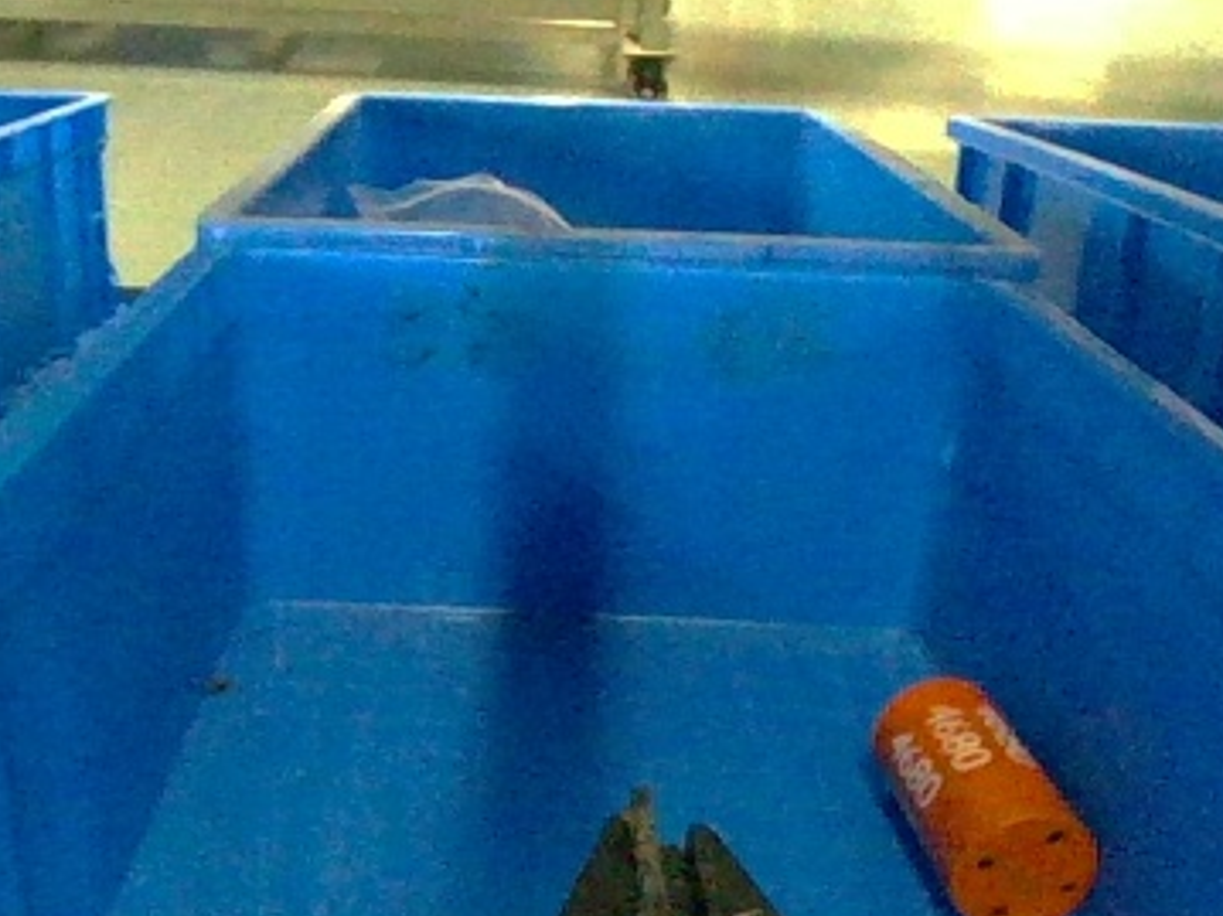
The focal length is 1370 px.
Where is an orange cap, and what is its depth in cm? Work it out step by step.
Position in the image: (1010, 849)
Endpoints: (927, 847), (1036, 765)
Span in the image = √((1036 - 927)² + (847 - 765)²) = 136 px
True span ≈ 4.1 cm
Distance from the camera = focal length × true span / span in the image = 1370 × 4.1 / 136 = 41.3 cm
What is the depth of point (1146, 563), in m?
0.39
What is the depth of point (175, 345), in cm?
45.8
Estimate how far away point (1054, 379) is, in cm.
46.6
